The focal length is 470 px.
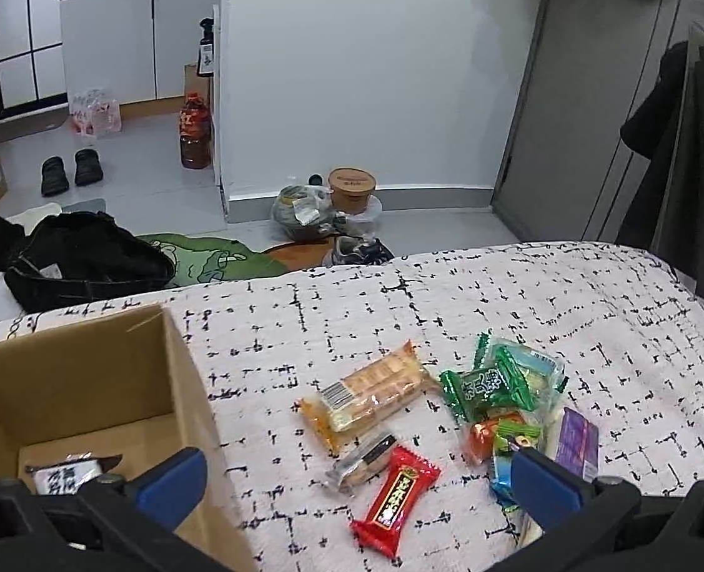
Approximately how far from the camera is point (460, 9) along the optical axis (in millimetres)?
1152

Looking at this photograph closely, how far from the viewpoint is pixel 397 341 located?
0.385 m

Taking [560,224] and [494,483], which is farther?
[560,224]

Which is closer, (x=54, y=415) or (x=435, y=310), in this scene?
(x=54, y=415)

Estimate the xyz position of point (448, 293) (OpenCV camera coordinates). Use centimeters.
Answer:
(9.1, 0.6, 43.5)

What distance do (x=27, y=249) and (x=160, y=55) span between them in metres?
1.580

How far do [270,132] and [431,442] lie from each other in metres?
1.159

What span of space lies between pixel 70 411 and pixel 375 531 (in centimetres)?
21.4

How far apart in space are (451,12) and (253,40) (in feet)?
1.838

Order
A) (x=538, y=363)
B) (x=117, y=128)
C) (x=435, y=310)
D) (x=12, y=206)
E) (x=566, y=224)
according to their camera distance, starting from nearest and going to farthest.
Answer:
(x=538, y=363) → (x=435, y=310) → (x=566, y=224) → (x=12, y=206) → (x=117, y=128)

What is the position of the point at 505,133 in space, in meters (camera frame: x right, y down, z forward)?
(0.512, -0.524, 1.456)

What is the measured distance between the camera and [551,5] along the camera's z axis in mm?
1142

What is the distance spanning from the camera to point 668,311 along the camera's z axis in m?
0.428

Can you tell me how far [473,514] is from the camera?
26.5 cm

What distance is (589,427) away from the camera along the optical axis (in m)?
0.280

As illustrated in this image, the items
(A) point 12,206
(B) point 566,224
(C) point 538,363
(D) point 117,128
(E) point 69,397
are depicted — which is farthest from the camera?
(D) point 117,128

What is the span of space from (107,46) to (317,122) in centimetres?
143.0

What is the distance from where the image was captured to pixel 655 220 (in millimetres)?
629

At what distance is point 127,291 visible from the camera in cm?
91.8

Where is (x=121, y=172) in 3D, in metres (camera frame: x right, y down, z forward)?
(-0.886, -0.459, 1.610)

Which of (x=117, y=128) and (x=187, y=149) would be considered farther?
(x=117, y=128)

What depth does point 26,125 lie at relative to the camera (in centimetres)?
213.4

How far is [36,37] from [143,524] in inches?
121.76
